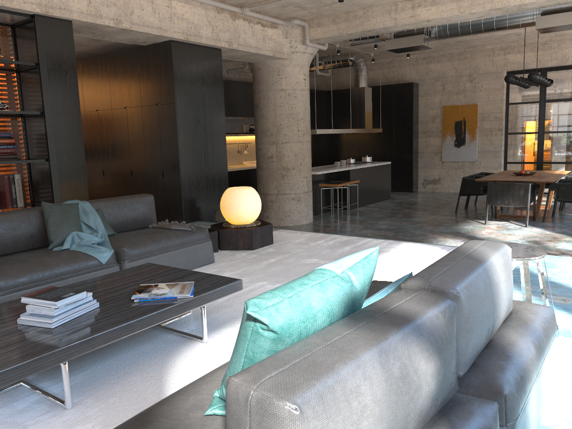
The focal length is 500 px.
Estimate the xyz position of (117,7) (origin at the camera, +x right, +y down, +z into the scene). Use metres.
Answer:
(-2.02, -2.47, 5.92)

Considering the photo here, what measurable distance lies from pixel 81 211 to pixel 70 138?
174 cm

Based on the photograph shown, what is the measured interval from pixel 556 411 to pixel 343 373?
151 cm

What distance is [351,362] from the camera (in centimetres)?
113

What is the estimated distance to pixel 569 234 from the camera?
7.73m

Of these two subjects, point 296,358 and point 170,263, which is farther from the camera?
point 170,263

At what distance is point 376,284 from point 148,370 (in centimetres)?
128

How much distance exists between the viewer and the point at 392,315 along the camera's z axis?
1379mm

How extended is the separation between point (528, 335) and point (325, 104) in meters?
13.7

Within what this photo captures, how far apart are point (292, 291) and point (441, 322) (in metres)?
0.47

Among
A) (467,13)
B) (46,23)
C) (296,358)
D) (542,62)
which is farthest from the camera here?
(542,62)

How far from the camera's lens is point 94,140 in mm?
8142

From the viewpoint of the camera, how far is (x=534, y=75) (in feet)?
28.3

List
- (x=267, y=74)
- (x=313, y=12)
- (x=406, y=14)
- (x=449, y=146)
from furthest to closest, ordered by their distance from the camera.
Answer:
(x=449, y=146)
(x=267, y=74)
(x=313, y=12)
(x=406, y=14)

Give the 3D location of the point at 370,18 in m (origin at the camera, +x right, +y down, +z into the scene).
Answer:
(1.35, -3.16, 7.96)

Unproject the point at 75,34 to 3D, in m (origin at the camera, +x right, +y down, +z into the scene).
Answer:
(-2.66, -2.27, 6.25)

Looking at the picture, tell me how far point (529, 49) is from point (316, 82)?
6.15 metres

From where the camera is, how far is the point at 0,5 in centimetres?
487

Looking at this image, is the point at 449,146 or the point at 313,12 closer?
the point at 313,12

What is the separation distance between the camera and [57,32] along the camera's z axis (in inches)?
214

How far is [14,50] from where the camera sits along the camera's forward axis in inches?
223

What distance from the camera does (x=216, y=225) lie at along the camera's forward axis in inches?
218

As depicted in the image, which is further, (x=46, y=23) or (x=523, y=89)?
(x=523, y=89)
